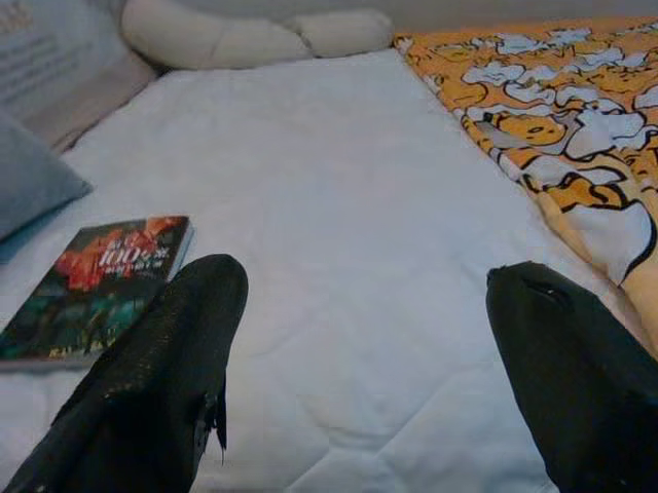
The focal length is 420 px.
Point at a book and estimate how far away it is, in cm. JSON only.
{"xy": [115, 266], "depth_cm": 44.5}
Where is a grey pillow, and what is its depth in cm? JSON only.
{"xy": [37, 182], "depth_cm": 53.0}
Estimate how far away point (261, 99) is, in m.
0.89
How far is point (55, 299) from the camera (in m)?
0.42
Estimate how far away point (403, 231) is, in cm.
48.7
